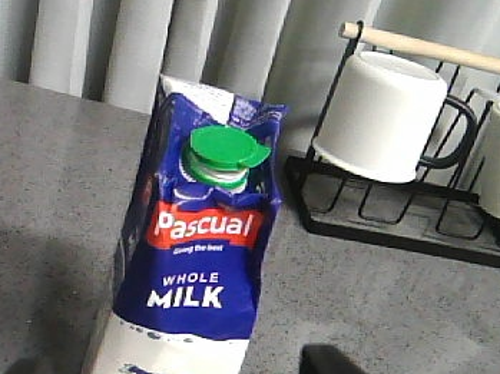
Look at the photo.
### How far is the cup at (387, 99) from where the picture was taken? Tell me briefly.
The z-distance from the camera to the cup at (387, 99) is 57.9 centimeters.

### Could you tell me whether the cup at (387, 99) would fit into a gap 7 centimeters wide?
No.

